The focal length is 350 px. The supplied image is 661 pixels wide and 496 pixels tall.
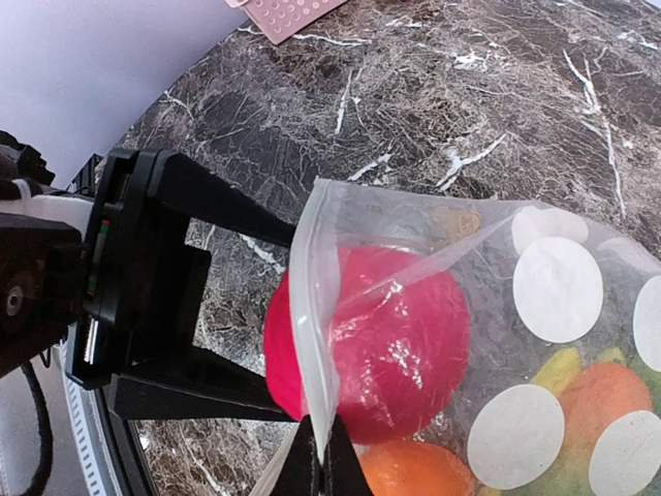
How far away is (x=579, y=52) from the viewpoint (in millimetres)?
224

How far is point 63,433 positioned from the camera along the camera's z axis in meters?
0.322

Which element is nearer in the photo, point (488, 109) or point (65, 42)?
point (488, 109)

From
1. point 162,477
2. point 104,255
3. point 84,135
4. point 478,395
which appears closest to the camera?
point 104,255

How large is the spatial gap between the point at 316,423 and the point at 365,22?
0.419 m

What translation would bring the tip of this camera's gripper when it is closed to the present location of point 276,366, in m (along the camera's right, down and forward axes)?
(-0.016, -0.010, 0.027)

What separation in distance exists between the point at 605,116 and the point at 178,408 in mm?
329

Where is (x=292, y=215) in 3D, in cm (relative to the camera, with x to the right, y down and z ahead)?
(-2.3, -2.7, 28.9)

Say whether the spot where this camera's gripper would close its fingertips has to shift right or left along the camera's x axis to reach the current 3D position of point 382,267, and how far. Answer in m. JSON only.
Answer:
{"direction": "right", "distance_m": 0.022}

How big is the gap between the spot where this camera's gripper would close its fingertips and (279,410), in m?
0.037

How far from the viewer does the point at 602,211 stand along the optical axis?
18.1cm

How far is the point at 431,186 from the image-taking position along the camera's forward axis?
0.802 ft

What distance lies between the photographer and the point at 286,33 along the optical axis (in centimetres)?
40.4

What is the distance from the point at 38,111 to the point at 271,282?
559 mm

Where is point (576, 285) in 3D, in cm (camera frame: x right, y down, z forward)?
(14.7, 2.1, 16.6)

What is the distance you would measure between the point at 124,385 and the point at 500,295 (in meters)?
0.201

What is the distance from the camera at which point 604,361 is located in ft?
0.497

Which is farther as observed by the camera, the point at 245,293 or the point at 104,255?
the point at 245,293

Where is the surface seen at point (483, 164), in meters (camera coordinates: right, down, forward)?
(0.117, -0.060, 0.232)

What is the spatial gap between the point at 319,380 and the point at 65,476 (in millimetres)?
451

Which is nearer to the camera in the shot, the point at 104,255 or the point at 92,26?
the point at 104,255

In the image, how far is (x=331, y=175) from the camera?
28.8 centimetres

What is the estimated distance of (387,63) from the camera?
31.3 cm

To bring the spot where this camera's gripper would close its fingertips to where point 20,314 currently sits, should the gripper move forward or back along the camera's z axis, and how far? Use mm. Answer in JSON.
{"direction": "back", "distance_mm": 27}

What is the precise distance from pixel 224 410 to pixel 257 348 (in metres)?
0.136

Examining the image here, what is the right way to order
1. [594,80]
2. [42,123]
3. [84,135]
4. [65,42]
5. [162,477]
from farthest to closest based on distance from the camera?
[84,135] → [42,123] → [65,42] → [162,477] → [594,80]

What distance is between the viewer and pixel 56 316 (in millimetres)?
87
